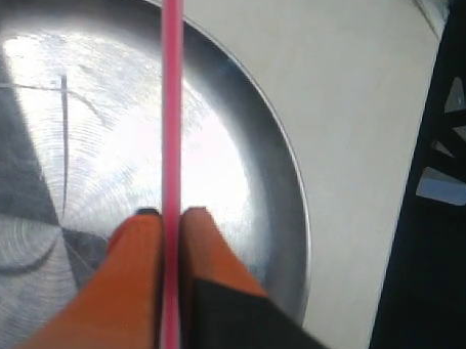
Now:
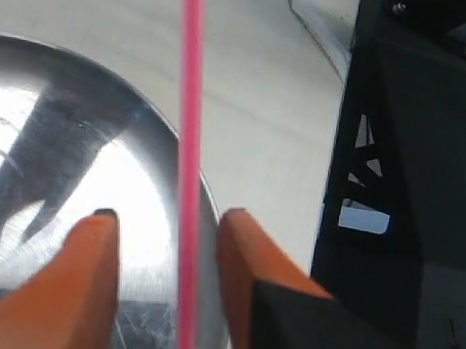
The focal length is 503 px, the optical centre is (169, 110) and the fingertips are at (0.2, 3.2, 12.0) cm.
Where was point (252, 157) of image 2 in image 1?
[338, 116]
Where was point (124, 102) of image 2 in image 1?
[208, 56]
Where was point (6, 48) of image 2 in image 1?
out of view
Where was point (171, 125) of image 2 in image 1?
[256, 83]
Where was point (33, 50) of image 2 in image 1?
out of view
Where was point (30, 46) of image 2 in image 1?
out of view
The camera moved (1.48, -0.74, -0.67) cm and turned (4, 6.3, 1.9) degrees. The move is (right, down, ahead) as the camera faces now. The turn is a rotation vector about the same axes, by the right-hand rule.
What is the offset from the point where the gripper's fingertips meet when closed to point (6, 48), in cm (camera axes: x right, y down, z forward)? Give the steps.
In image 1: out of view, so can't triangulate
Depth ≈ 27.5 cm
Right of the camera = (x - centre x) · depth / focal length = (6 - 169) · 27.5 / 503 = -8.9 cm
Down from the camera = (y - centre y) · depth / focal length = (48 - 110) · 27.5 / 503 = -3.4 cm
Offset = (right, down, depth) - fingertips = (-8.9, -3.4, 27.5) - (0.2, 3.2, 12.0) = (-9.1, -6.6, 15.5) cm
Between the fingers? no
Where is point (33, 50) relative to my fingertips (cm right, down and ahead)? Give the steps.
In image 1: out of view, so can't triangulate
Depth ≈ 28.1 cm
Right of the camera = (x - centre x) · depth / focal length = (33 - 169) · 28.1 / 503 = -7.6 cm
Down from the camera = (y - centre y) · depth / focal length = (50 - 110) · 28.1 / 503 = -3.4 cm
Offset = (right, down, depth) - fingertips = (-7.6, -3.4, 28.1) - (0.2, 3.2, 12.0) = (-7.8, -6.6, 16.1) cm
Between the fingers? no
